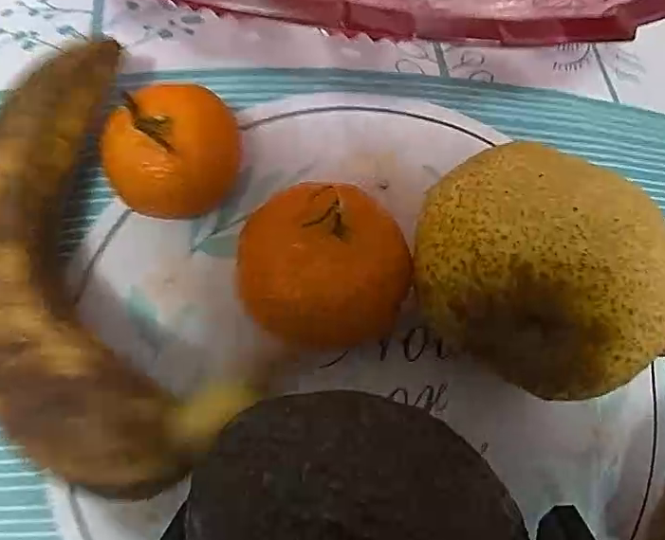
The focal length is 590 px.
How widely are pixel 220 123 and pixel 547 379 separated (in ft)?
0.34

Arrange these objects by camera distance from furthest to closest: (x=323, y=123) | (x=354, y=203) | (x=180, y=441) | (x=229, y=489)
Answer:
(x=323, y=123), (x=354, y=203), (x=180, y=441), (x=229, y=489)

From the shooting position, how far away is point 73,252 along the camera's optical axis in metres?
0.15

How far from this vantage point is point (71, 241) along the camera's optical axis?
0.16 meters

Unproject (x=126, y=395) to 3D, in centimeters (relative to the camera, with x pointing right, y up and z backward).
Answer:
(-4.6, -2.6, -12.1)

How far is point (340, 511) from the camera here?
0.237 feet

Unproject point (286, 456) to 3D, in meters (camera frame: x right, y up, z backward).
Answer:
(-0.007, -0.026, -0.079)

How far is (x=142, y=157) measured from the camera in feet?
0.46

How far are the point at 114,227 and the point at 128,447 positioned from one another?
69mm

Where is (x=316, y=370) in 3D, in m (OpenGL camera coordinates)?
(-0.004, -0.027, -0.156)

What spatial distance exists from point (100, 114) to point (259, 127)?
0.05 metres

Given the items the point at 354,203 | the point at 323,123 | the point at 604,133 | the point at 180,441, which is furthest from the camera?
the point at 604,133

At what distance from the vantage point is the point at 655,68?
23.1 cm

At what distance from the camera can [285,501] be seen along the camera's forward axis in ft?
0.24

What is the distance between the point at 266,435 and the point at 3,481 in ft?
0.32

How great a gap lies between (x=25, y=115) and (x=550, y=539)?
0.520 ft

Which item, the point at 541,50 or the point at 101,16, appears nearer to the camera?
the point at 101,16

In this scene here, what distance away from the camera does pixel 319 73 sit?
0.19 m

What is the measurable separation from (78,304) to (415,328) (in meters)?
0.10

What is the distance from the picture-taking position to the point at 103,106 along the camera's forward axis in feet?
0.55

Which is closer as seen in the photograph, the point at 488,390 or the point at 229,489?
the point at 229,489

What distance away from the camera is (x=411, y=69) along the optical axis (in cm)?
19.9

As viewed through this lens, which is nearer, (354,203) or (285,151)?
(354,203)
